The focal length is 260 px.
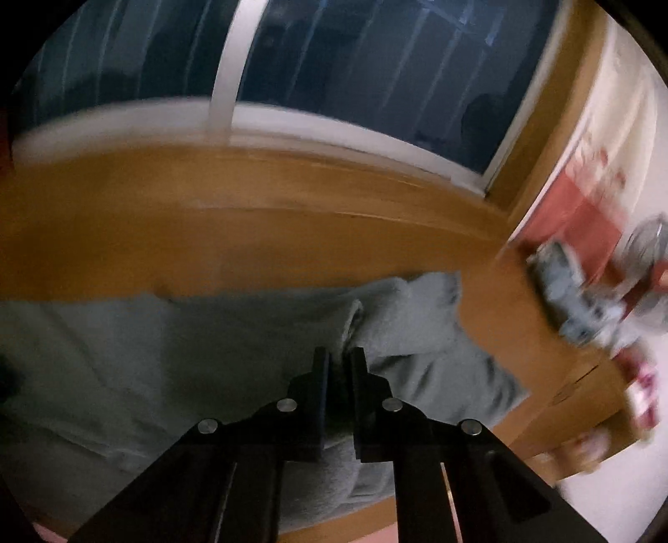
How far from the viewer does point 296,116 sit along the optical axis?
13.23 inches

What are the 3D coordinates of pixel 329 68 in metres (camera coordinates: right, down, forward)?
(-0.010, -0.340, 0.292)

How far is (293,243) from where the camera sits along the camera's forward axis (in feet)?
0.942

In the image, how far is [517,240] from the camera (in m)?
0.608

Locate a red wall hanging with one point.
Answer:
(575, 209)

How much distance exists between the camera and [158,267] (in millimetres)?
205

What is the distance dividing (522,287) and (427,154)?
1.107ft

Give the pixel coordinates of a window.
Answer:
[334,62]

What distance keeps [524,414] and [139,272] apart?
1.462 ft

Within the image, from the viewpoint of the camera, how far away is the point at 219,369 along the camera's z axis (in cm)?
15.8

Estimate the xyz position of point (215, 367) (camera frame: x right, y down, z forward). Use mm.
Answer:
(-83, 54, 158)

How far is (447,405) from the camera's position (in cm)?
19.8

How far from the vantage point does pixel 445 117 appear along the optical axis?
39.5 centimetres

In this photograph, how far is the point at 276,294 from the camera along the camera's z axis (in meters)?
0.215

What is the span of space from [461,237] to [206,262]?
17.92 inches

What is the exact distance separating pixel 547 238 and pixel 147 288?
3.216ft

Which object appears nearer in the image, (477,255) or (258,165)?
(258,165)

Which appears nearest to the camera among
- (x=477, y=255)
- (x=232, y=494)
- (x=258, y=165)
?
(x=232, y=494)

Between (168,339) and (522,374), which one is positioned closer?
(168,339)
